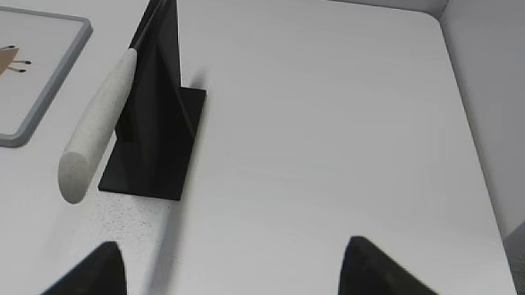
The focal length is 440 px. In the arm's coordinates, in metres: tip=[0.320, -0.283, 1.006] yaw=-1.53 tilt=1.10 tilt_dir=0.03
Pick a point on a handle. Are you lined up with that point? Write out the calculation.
Handle: at (100, 122)
Going straight down, the gripper lands: below the picture
Error right in the picture ≈ -0.081 m
Error up in the picture ≈ 0.149 m
Picture right, in the arm's axes = (cos(yaw), sin(yaw)) = (cos(-1.53), sin(-1.53)) = (0.041, -0.999)
Picture up, in the arm's axes = (-sin(yaw), cos(yaw)) = (0.999, 0.041)
Move = error right × picture right + error up × picture up = -0.081 × (0.041, -0.999) + 0.149 × (0.999, 0.041) = (0.146, 0.087) m
Target = tip + move = (0.320, -0.283) + (0.146, 0.087) = (0.466, -0.196) m
Length of the move = √(0.146² + 0.087²) = 0.170 m
Lined up (within 0.02 m)? 0.170 ≥ 0.02, so no
